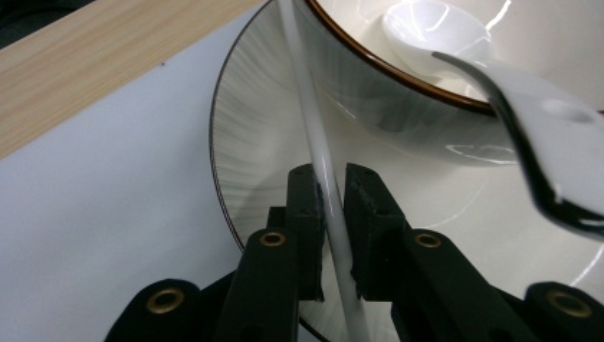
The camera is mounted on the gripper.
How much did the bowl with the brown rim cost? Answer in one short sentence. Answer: The photo doesn't show its price, so I can't tell.
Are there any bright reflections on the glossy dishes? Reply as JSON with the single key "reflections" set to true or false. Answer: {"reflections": true}
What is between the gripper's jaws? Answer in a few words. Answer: A thin white stick
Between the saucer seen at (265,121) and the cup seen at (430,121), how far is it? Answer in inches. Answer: I'd say 2.9 inches.
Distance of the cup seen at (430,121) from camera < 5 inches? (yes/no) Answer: yes
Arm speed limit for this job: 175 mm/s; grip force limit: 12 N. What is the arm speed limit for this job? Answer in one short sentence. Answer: The arm speed limit is 175 mm/s.
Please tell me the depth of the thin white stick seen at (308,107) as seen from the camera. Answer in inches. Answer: Looks like 4.1 inches.
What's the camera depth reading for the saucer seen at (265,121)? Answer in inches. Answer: 5.1 inches, roughly.
